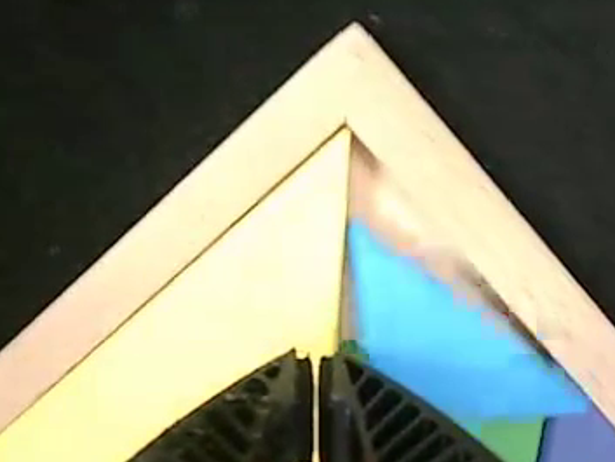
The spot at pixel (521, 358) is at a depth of 0.132 m.
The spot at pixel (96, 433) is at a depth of 0.140 m.
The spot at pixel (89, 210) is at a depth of 0.134 m.
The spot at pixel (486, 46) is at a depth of 0.123 m.
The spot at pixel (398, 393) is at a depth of 0.115 m.
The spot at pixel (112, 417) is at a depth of 0.139 m.
